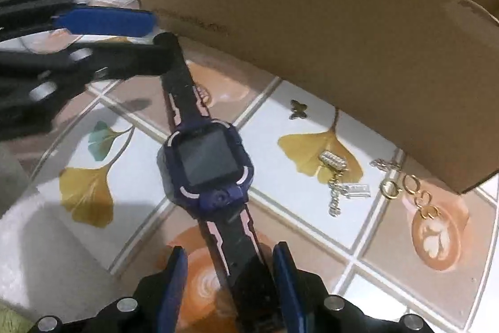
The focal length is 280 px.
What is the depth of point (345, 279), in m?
0.110
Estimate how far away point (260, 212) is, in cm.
12.6
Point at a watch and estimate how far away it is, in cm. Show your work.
Location: (209, 167)
Opposite edges: (172, 193), (252, 176)
Size in pixels = √((252 - 172)² + (193 - 176)²) = 82 px
True size ≈ 3.8 cm
Distance from the camera = focal length × true size / size in pixels = 280 × 3.8 / 82 = 13.0 cm
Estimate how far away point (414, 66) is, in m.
0.103
